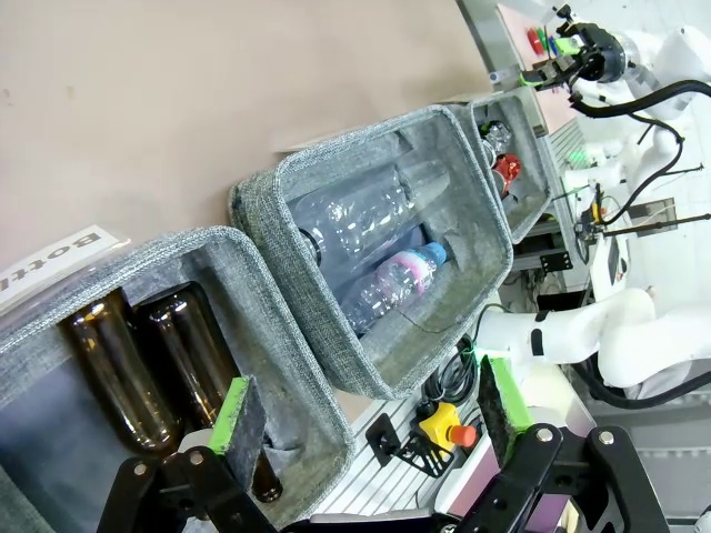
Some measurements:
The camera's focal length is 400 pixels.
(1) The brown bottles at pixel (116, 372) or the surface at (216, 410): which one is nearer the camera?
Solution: The brown bottles at pixel (116, 372).
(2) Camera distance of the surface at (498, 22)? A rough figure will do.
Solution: ~1.41 meters.
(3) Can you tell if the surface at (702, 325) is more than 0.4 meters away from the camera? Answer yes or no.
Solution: Yes.
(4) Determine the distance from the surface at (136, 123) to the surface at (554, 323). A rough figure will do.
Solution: ~0.78 meters.
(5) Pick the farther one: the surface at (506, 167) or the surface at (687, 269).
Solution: The surface at (687, 269).
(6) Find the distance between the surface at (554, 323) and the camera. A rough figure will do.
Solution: ~0.74 meters.
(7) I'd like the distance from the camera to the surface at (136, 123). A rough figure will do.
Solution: ~0.29 meters.
